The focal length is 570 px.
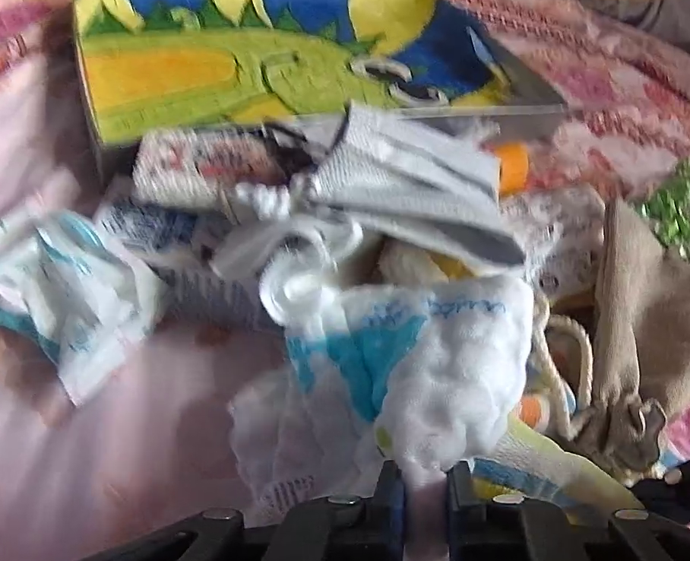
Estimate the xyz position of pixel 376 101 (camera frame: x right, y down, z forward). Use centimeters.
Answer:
(2.1, -13.8, 42.5)

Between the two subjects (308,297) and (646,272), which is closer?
(308,297)

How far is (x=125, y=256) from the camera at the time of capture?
225 mm

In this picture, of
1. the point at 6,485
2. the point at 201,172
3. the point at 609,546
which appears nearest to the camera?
the point at 609,546

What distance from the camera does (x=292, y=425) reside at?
7.54 inches

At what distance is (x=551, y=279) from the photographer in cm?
27.1

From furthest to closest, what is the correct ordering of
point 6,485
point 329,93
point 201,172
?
point 329,93, point 201,172, point 6,485

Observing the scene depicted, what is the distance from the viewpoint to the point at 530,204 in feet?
0.940

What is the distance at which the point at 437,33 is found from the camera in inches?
20.67

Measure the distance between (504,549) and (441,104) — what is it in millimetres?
408

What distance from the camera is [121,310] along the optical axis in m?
0.215

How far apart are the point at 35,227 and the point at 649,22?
2.566 feet

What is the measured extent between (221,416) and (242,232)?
75 mm

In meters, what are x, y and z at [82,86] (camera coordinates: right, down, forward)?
(-0.165, -0.122, 0.313)

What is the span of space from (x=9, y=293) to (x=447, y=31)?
1.526 feet

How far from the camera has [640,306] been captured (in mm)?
273

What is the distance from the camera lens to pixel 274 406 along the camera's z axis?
8.13 inches

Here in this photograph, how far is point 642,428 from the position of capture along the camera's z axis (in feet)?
0.702

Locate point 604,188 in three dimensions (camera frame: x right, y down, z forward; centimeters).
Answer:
(20.0, -7.6, 41.0)

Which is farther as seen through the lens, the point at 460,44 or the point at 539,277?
the point at 460,44

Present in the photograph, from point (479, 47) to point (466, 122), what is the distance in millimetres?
252

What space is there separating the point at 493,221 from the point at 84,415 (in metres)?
0.182
